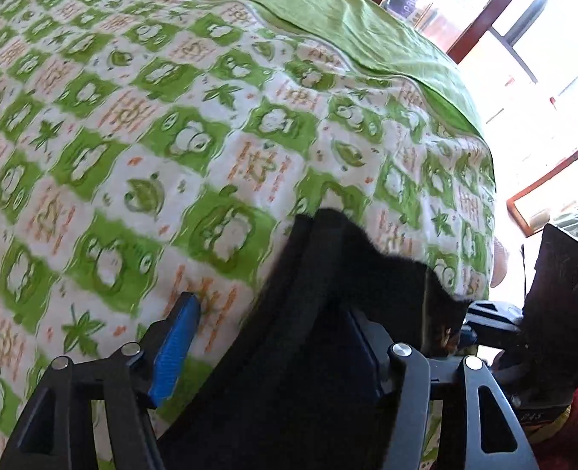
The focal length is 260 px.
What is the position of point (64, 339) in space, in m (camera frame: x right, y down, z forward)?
(-0.106, 0.052, 0.084)

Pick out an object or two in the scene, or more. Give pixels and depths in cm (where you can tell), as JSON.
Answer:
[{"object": "black pants", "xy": [315, 347], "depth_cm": 11.7}, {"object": "window", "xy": [529, 48]}]

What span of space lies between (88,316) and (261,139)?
5.39 inches

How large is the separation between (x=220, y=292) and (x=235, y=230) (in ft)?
0.10

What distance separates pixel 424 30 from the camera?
4.513 feet

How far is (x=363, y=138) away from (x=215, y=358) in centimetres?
16.7

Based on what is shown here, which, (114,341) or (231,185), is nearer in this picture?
(114,341)

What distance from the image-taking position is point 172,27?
16.4 cm

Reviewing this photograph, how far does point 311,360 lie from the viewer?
0.12m

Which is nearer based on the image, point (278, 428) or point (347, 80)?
point (278, 428)

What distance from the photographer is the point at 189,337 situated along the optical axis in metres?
0.10

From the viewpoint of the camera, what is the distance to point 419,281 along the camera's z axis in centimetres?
14.6

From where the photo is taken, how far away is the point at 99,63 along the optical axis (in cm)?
13.1

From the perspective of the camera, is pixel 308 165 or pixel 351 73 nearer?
pixel 308 165

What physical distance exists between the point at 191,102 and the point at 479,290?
9.96 inches

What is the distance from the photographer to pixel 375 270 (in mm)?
141

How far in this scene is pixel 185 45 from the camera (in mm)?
161

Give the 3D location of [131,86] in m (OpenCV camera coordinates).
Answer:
(-0.106, -0.102, 0.136)
